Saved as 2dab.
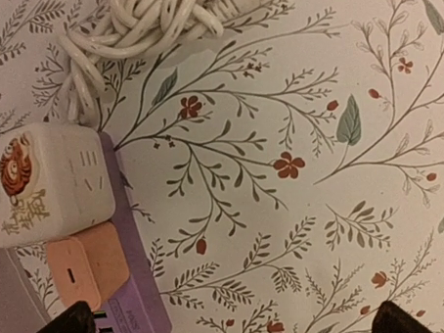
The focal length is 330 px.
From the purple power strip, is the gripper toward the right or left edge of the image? right
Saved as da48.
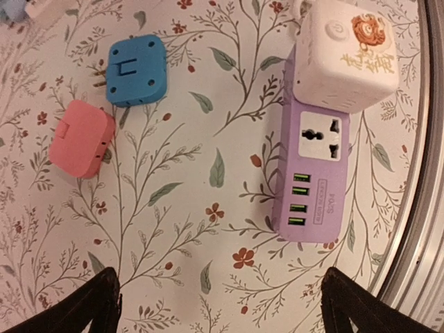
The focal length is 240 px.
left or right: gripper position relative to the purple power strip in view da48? left
